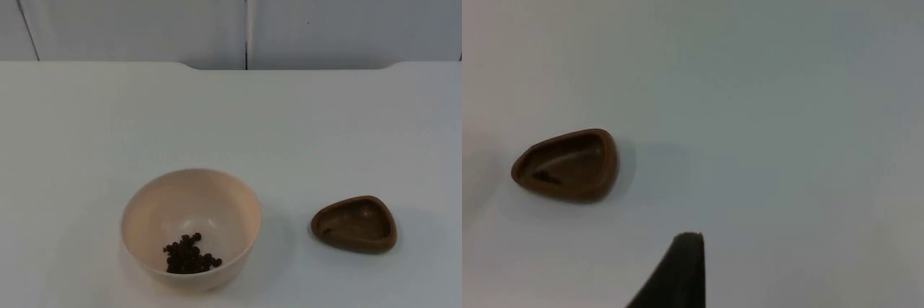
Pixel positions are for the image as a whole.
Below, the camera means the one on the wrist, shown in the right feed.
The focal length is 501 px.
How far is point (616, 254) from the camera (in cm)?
42.1
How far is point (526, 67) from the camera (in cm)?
57.8
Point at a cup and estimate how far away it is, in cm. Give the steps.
Location: (566, 163)
Endpoints: (512, 165), (618, 165)
Apparent span = 618 - 512 = 106 px
Actual span ~ 9.7 cm
Distance from the camera = focal length * actual span / apparent span = 501 * 9.7 / 106 = 45.8 cm
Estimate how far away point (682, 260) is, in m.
0.10
